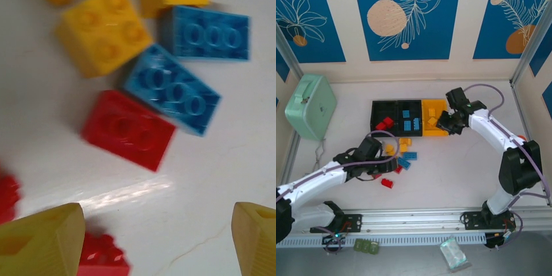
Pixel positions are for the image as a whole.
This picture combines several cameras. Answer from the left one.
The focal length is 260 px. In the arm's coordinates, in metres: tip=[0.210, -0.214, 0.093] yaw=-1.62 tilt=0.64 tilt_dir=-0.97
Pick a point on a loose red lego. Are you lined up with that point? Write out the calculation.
Loose red lego: at (129, 130)
Where the gripper would land if it went straight down: (93, 168)
Gap right in the image ~ 0.016 m
Gap up in the image ~ 0.025 m
Image right, in the arm's axes = (cos(yaw), sin(yaw)) = (cos(-1.62), sin(-1.62)) = (-0.049, -0.999)
Image up, in the arm's axes = (-sin(yaw), cos(yaw)) = (0.999, -0.049)
Move = gap right * image right + gap up * image up = 0.016 * (-0.049, -0.999) + 0.025 * (0.999, -0.049) = (0.024, -0.017) m
Goal = tip + move = (0.210, -0.214) + (0.024, -0.017) = (0.234, -0.231) m
Length of the move = sqrt(0.024**2 + (-0.017)**2) = 0.029 m
Lined up (within 0.02 m)? 0.029 >= 0.02, so no
